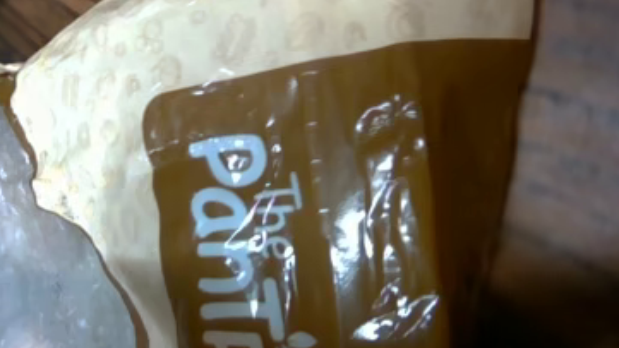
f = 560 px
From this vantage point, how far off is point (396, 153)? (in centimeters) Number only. 7.9
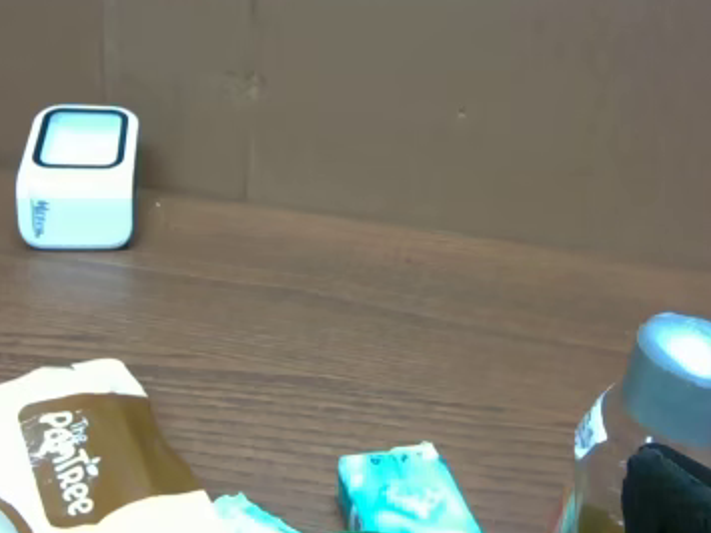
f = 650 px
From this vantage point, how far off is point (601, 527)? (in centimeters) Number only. 19.8
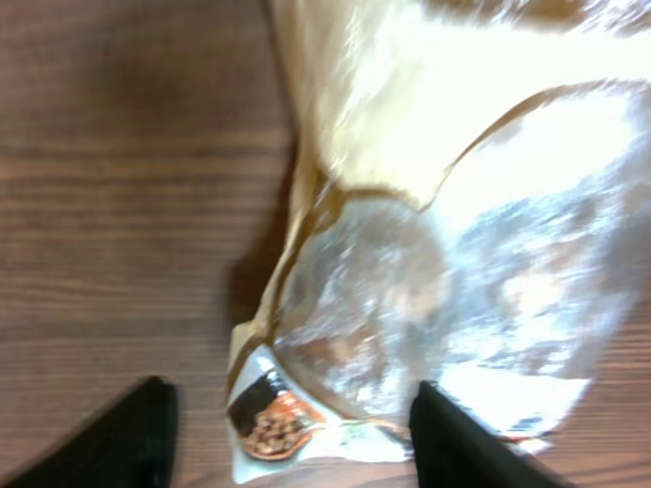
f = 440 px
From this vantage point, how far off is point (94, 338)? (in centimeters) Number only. 17.3
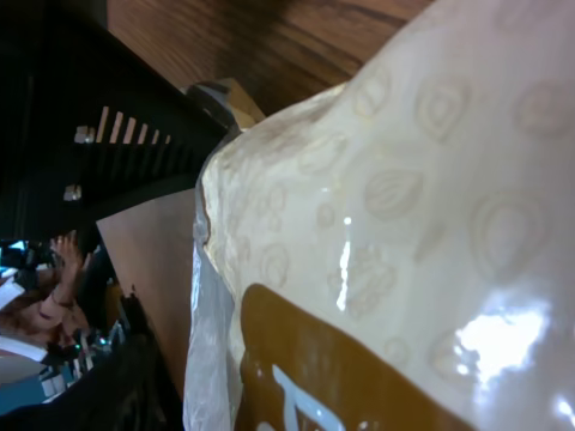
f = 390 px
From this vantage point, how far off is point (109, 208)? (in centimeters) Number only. 13.2
